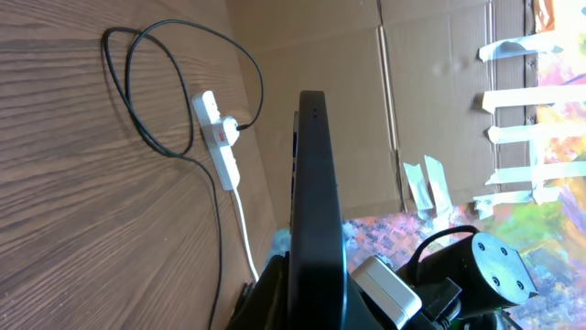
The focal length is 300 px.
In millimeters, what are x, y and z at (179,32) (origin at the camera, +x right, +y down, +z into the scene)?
(-214, -247, 550)

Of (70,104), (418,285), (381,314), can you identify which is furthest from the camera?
(70,104)

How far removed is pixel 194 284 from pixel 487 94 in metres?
0.952

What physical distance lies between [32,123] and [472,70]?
1020mm

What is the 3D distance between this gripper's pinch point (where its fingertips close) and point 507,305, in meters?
0.215

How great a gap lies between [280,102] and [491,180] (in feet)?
2.409

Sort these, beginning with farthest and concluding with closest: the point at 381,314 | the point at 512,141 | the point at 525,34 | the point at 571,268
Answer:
the point at 571,268, the point at 512,141, the point at 525,34, the point at 381,314

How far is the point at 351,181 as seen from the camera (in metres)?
1.012

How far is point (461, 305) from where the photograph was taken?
0.774ft

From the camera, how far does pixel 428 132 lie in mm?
945

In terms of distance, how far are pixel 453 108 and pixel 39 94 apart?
98.3cm

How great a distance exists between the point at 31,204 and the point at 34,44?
142mm

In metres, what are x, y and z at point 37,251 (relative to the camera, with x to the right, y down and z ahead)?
(-0.203, 0.068, 0.234)

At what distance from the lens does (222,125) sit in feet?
1.845

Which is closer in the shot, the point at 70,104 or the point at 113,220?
the point at 70,104

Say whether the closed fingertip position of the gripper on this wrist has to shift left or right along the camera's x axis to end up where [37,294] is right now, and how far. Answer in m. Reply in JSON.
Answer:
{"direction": "left", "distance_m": 0.198}

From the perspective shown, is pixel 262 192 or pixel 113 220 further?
pixel 262 192

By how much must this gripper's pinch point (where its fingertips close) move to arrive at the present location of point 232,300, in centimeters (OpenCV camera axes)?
(-12.0, 22.9, 48.5)

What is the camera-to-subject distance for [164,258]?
393mm

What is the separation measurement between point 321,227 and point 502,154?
1.097 metres

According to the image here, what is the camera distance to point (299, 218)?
0.228ft

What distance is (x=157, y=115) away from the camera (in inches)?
17.10

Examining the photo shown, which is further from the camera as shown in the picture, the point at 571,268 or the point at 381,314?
the point at 571,268

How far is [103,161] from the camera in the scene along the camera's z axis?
31.5 centimetres

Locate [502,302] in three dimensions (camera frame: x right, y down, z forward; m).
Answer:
(0.154, 0.102, 0.218)

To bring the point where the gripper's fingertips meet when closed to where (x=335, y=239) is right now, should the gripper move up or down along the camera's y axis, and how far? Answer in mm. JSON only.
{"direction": "up", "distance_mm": 18}

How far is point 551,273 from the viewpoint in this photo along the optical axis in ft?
3.343
